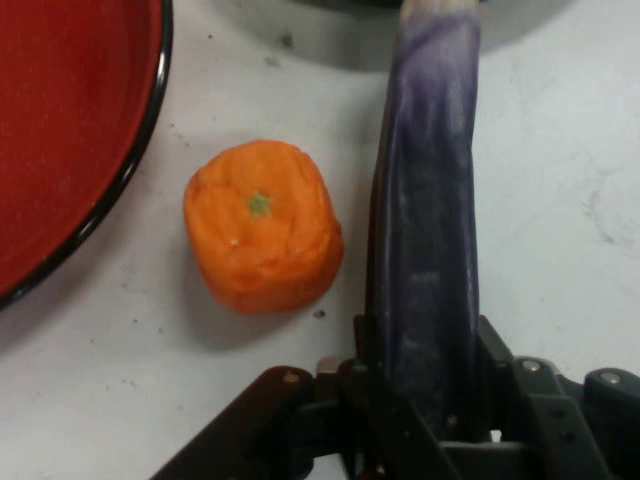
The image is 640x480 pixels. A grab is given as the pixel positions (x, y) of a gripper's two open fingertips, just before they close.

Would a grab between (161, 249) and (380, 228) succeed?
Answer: Yes

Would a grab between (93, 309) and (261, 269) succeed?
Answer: No

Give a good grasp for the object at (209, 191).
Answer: [[176, 254], [363, 215]]

